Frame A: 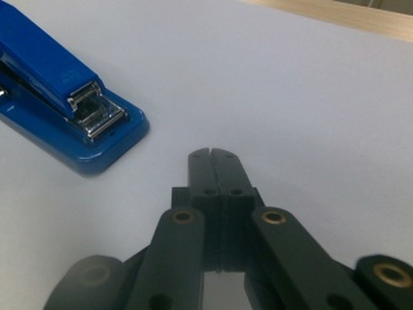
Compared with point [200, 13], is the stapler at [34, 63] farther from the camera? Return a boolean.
false
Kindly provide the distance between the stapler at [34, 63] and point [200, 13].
Straight line: 17.2 centimetres.
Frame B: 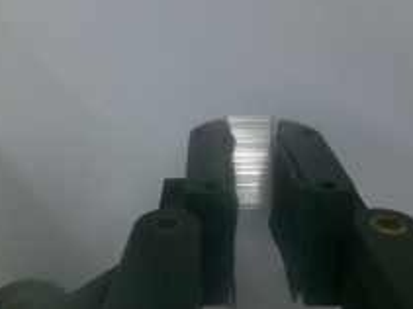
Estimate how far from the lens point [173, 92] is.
Point [173, 92] sits about 13.5 centimetres away.
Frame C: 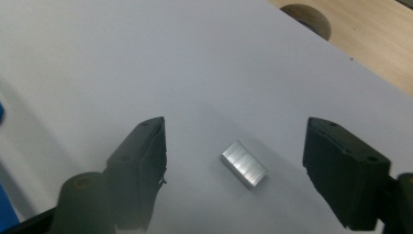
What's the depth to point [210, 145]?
I'd estimate 13.6 centimetres.
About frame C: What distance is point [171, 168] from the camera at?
Depth: 13.2 centimetres.
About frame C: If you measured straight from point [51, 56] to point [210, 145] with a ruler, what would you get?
I'd say 12.0 centimetres.
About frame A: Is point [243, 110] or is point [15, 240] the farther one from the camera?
Point [243, 110] is the more distant one.
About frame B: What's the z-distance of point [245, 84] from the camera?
Maybe 13.4 centimetres.
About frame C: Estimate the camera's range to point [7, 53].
Maybe 16.0 centimetres.
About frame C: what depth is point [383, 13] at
It's 19.9 centimetres away.
